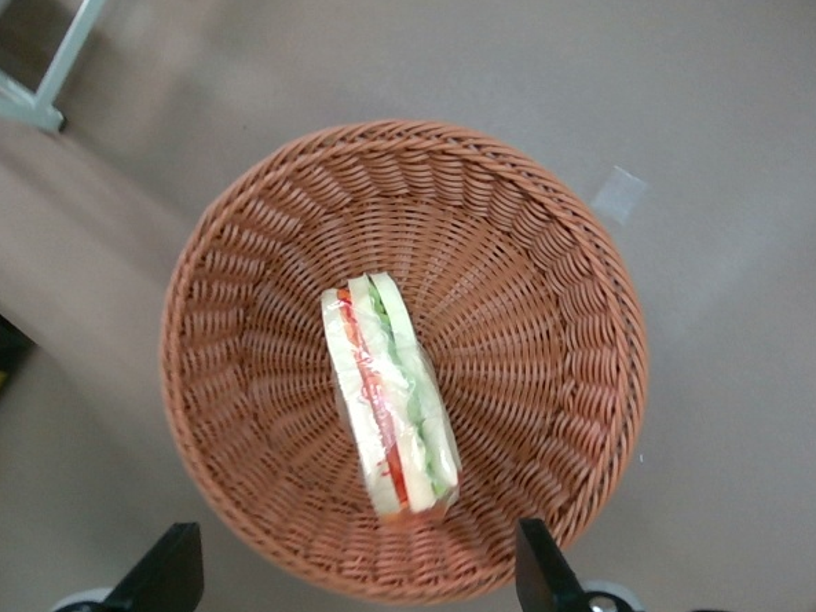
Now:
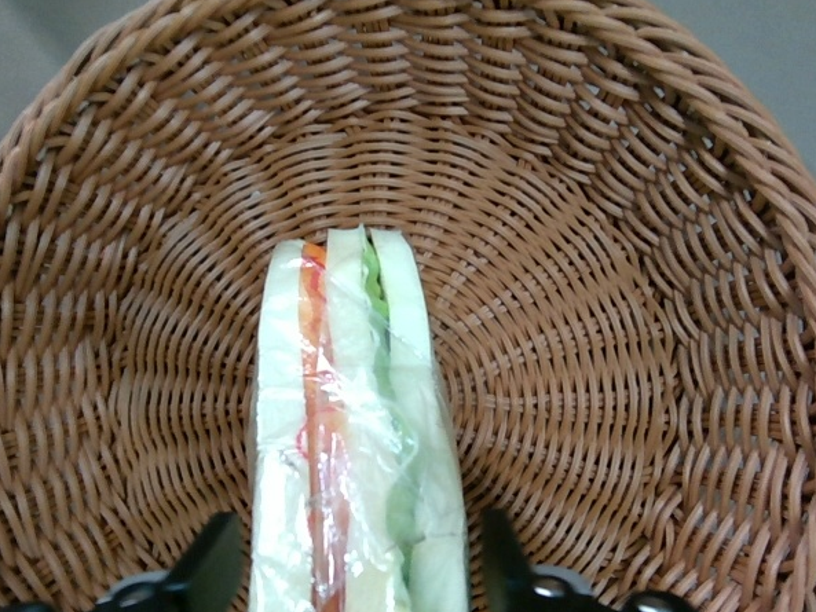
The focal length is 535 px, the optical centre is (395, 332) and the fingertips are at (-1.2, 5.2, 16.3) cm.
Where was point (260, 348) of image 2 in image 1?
[330, 350]
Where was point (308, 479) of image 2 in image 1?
[371, 407]
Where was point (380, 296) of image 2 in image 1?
[383, 312]
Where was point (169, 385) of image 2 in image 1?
[274, 341]
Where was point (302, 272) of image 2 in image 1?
[340, 309]
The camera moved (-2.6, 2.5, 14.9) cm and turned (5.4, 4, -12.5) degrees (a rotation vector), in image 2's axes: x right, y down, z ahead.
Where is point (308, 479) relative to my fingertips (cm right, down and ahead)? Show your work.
Match in image 1: (371, 407)
Lens distortion: small
With the camera's turn undone = (371, 407) rotated by (-5.4, -4, 12.5) degrees = (311, 448)
Shift in y = 448 − 479 = -31 px
Pixels from centre = 448 − 332 = 116 px
Depth = (focal length × move down − pixels from centre × move ahead) ÷ shift = (535 × 2.5 − 116 × 14.9) ÷ (-31) = (1337.5 − 1728.4) ÷ (-31) = -390.9 ÷ (-31) = 12.6 cm
Right of the camera = (x − centre x) × depth ÷ focal length = (308 − 395) × 12.6 ÷ 535 = -2.0 cm
Down from the camera = (y − centre y) × depth ÷ focal length = (479 − 332) × 12.6 ÷ 535 = 3.5 cm
From the fingertips = (right, down, depth) − fingertips = (-2.0, 3.5, 12.6) − (-1.2, 5.2, 16.3) = (-0.8, -1.7, -3.7) cm
If I closed now, would that point be between the fingertips? no
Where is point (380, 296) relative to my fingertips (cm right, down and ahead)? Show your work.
Match in image 1: (383, 312)
Lens distortion: small
With the camera's turn undone = (383, 312) rotated by (-5.4, -4, 12.5) degrees = (345, 356)
Shift in y = 356 − 296 = 60 px
Pixels from centre = 356 − 332 = 24 px
Depth = (focal length × move down − pixels from centre × move ahead) ÷ shift = (535 × 2.5 − 24 × 14.9) ÷ 60 = (1337.5 − 357.6) ÷ 60 = 979.9 ÷ 60 = 16.3 cm
Right of the camera = (x − centre x) × depth ÷ focal length = (380 − 395) × 16.3 ÷ 535 = -0.5 cm
Down from the camera = (y − centre y) × depth ÷ focal length = (296 − 332) × 16.3 ÷ 535 = -1.1 cm
From the fingertips = (right, down, depth) − fingertips = (-0.5, -1.1, 16.3) − (-1.2, 5.2, 16.3) = (0.7, -6.3, 0.0) cm
If I closed now, would that point be between the fingertips? no
